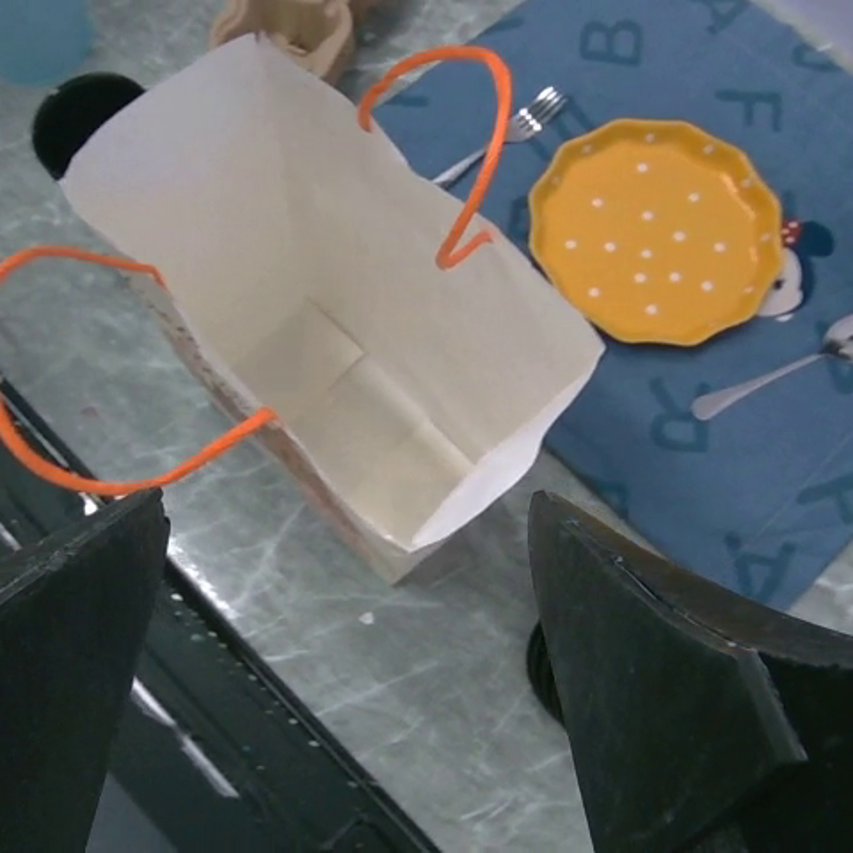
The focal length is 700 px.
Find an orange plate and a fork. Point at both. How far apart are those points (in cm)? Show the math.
Orange plate: pixel (658, 221), depth ≈ 55.8 cm
Fork: pixel (526, 123), depth ≈ 58.9 cm
Difference in the image plane ≈ 13.5 cm
Depth difference = 58.9 − 55.8 = 3.1 cm
Total distance = √(difference in the image plane² + depth difference²) = √(13.5² + 3.1²) = 13.9 cm
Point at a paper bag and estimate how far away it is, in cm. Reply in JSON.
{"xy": [352, 311], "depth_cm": 51.4}
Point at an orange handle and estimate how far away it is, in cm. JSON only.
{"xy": [45, 470], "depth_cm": 21.1}
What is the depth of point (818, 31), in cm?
60.4
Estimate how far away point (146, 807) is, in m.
0.474
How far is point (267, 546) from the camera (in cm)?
51.9
